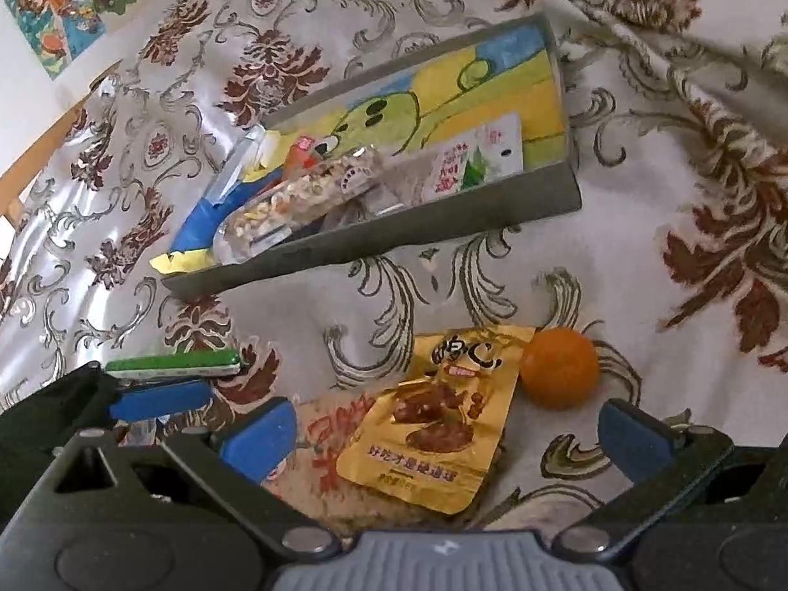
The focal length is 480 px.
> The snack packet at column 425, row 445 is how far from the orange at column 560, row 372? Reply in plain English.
The direct distance between the orange at column 560, row 372 and the snack packet at column 425, row 445 works out to 6.4 cm.
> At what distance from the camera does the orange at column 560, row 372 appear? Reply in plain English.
Relative to the camera, the orange at column 560, row 372 sits at a depth of 19.3 cm.
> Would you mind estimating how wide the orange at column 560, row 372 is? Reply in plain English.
The orange at column 560, row 372 has a width of 3.4 cm.
